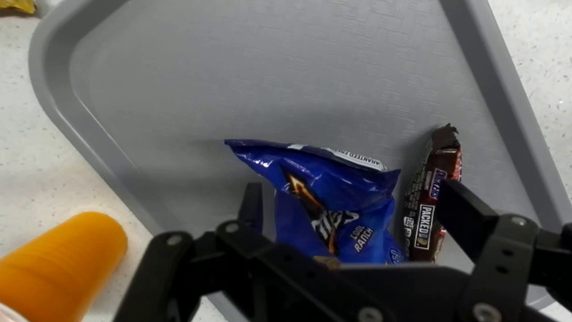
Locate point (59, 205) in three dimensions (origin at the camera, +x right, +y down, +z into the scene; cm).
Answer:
(-20.9, 4.3, 29.7)

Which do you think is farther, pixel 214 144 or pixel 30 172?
pixel 30 172

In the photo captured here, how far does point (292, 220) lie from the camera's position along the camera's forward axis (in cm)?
21.2

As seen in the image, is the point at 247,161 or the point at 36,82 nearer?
the point at 247,161

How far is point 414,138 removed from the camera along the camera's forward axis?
25.6cm

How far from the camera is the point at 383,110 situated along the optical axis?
0.250 m

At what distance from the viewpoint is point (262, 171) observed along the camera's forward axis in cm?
21.0

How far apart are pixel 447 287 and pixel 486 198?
22.3 cm

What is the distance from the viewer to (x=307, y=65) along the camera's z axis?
241 millimetres

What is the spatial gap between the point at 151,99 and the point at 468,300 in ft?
0.815

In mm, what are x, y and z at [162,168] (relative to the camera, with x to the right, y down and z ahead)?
(-107, 10, 276)

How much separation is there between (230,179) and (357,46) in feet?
0.478

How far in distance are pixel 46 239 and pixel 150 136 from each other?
0.356ft

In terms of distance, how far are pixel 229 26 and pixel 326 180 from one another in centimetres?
13.3

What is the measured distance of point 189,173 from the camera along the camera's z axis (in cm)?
27.6

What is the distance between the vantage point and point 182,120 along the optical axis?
26.1 cm

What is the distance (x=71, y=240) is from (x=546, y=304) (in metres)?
0.402

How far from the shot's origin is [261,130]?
10.24 inches

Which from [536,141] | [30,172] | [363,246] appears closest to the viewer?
[363,246]

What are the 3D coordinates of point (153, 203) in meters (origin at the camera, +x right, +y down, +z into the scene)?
(-0.117, 0.040, 0.281)

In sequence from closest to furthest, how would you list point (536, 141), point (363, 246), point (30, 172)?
point (363, 246)
point (536, 141)
point (30, 172)

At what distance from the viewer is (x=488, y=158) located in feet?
0.850

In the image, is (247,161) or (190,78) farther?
(190,78)
